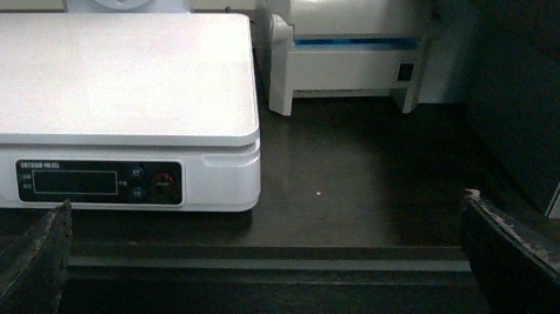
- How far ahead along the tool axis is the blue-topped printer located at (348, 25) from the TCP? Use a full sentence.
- The forward offset of the blue-topped printer located at (348, 25) from the gripper's fingertips along the approach axis is 40 centimeters.
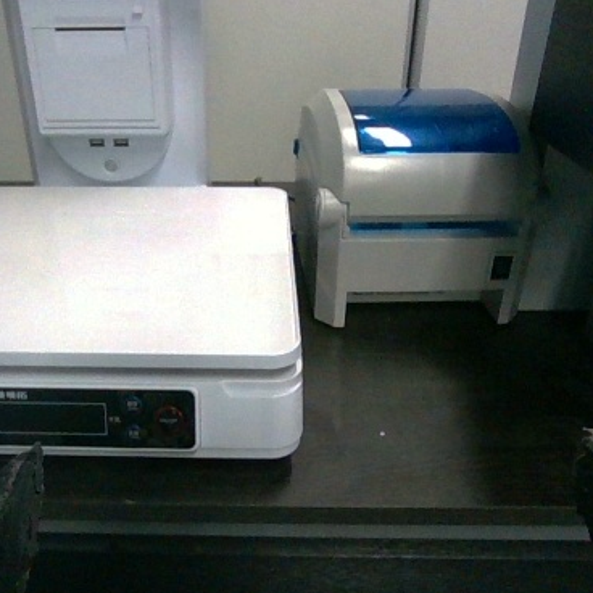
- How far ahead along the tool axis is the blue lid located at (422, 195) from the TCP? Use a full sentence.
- The forward offset of the blue lid located at (422, 195) from the gripper's fingertips along the approach axis is 40 centimeters.
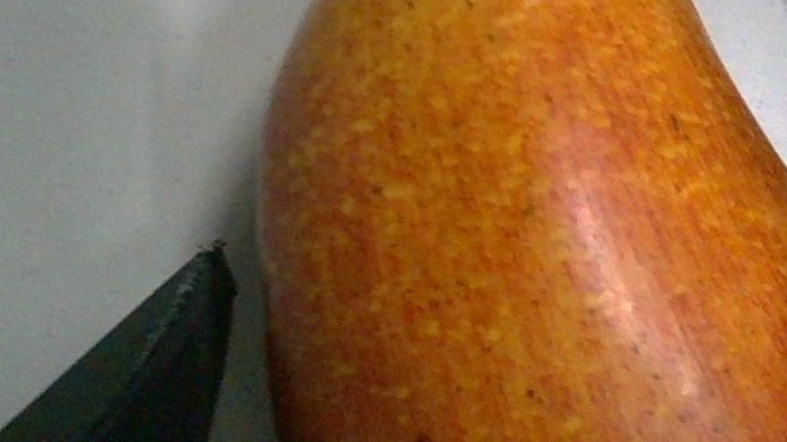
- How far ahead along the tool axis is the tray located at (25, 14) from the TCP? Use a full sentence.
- The forward offset of the tray located at (25, 14) from the gripper's fingertips along the approach axis is 4 centimeters.
